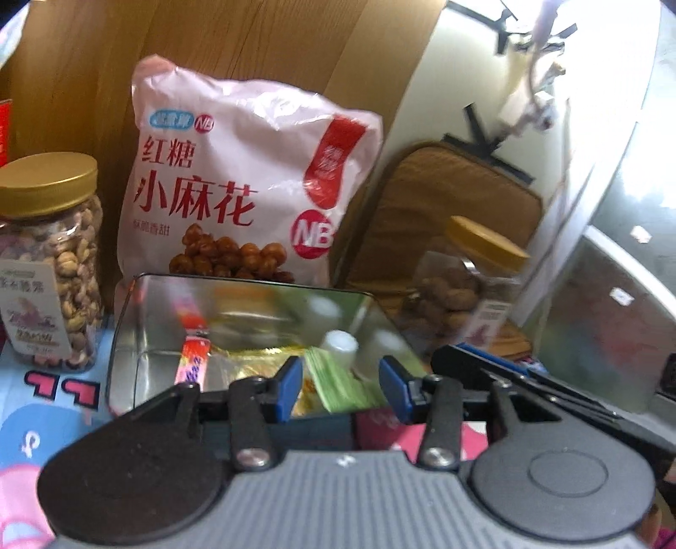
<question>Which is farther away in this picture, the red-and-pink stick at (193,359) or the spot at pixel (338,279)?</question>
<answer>the spot at pixel (338,279)</answer>
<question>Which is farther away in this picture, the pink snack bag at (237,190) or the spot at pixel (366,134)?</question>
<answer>the spot at pixel (366,134)</answer>
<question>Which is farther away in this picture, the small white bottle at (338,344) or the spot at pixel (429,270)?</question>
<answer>the spot at pixel (429,270)</answer>
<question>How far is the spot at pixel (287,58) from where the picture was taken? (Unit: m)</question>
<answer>0.22 meters</answer>
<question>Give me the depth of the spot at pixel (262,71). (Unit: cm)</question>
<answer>22 centimeters</answer>
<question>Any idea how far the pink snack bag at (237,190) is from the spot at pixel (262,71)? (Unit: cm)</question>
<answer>12 centimeters</answer>
